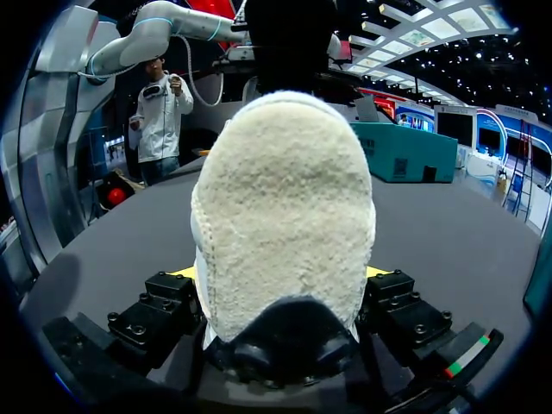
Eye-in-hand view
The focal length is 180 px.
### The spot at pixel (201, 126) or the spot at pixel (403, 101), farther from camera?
The spot at pixel (403, 101)

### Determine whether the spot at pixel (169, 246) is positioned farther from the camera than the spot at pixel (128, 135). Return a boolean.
False

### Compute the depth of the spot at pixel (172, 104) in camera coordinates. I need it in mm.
1150 mm

